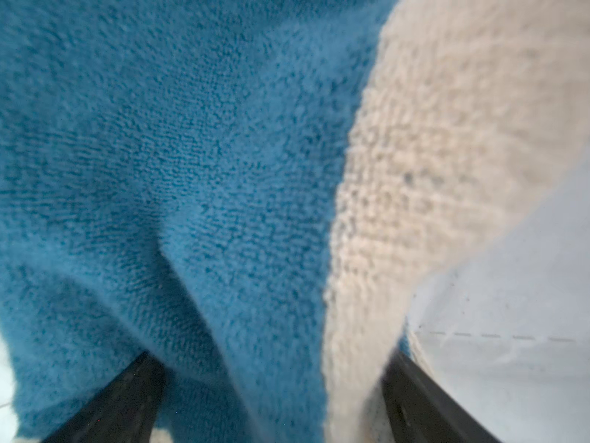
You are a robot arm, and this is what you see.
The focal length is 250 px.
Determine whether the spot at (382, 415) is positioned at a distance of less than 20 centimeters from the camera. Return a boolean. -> True
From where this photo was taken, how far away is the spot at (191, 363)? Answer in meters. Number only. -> 0.084
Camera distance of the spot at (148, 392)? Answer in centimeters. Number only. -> 8.0
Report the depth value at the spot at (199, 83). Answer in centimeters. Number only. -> 6.7
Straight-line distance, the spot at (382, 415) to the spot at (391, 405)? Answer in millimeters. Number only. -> 10
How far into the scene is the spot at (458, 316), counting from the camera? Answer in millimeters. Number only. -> 111
